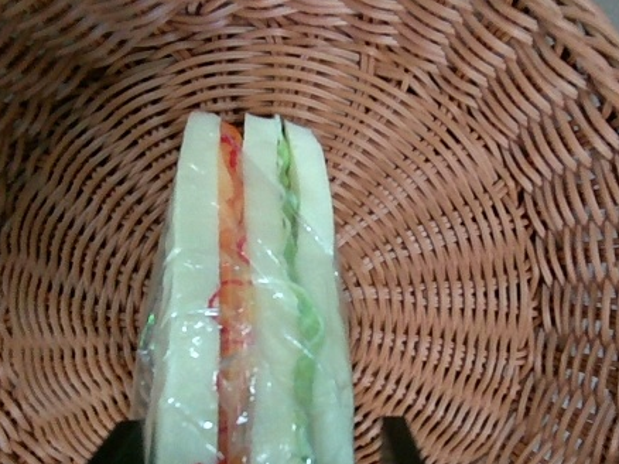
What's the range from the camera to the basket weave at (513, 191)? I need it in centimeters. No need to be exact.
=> ~21 centimeters
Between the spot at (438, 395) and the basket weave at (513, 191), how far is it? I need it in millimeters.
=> ~88 millimeters
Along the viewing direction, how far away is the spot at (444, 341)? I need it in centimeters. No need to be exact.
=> ~22 centimeters
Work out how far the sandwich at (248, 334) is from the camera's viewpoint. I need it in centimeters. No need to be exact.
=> ~14 centimeters
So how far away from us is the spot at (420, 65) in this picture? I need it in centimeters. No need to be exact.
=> ~21 centimeters
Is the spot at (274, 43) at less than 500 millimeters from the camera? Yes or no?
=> Yes
